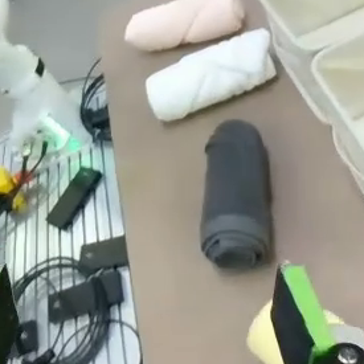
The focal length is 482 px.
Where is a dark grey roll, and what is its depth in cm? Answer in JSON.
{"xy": [237, 193], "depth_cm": 56.2}
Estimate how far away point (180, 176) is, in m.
0.724
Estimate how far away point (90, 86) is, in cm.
118.6
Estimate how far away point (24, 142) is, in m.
1.116
